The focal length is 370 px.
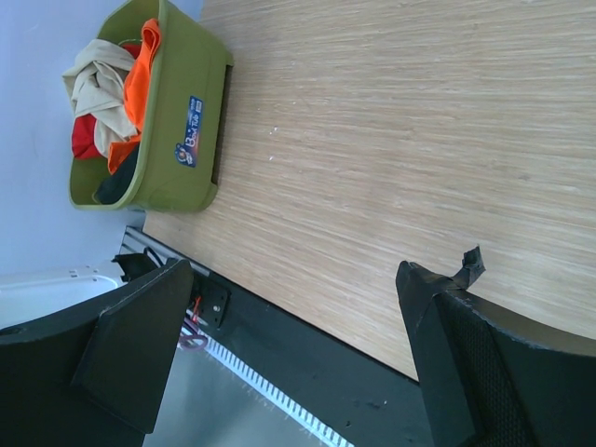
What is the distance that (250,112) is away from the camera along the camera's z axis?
652 millimetres

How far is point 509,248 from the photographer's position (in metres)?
0.371

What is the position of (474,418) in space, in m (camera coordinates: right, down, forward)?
(0.042, 0.047, 0.086)

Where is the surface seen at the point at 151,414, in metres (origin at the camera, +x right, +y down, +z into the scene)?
(-0.046, 0.060, 0.113)

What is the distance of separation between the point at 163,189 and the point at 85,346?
1.774ft

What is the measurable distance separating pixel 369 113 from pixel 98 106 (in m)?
0.488

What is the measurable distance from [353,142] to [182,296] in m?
0.414

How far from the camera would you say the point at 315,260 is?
0.521m

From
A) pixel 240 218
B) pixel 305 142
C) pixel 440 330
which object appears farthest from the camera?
pixel 240 218

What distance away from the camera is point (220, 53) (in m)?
0.673

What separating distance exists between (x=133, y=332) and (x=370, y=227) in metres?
0.400

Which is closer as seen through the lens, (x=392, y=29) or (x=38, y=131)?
(x=392, y=29)

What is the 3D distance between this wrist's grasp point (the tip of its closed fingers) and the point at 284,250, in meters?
0.410

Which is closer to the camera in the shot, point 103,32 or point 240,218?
point 240,218

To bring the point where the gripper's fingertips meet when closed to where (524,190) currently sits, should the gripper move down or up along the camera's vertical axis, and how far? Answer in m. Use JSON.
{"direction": "up", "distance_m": 0.051}

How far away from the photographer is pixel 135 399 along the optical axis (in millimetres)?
101

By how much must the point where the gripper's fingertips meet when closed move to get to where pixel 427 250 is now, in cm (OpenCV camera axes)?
(15.2, 1.4, 27.4)

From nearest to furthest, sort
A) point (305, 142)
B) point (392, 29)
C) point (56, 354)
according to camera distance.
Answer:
1. point (56, 354)
2. point (392, 29)
3. point (305, 142)

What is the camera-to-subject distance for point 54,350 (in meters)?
0.067

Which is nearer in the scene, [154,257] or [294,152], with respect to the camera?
[294,152]

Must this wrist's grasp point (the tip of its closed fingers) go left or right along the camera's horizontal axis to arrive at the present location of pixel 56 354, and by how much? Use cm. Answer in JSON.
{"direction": "left", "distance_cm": 4.3}

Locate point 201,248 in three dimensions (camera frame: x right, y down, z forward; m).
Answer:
(-0.184, 0.047, 0.686)

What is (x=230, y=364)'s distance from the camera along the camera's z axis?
0.594 metres

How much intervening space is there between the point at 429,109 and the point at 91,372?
1.485 ft

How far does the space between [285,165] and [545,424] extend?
1.760 feet

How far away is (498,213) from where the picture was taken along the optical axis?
382mm

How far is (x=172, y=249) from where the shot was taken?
0.747 meters
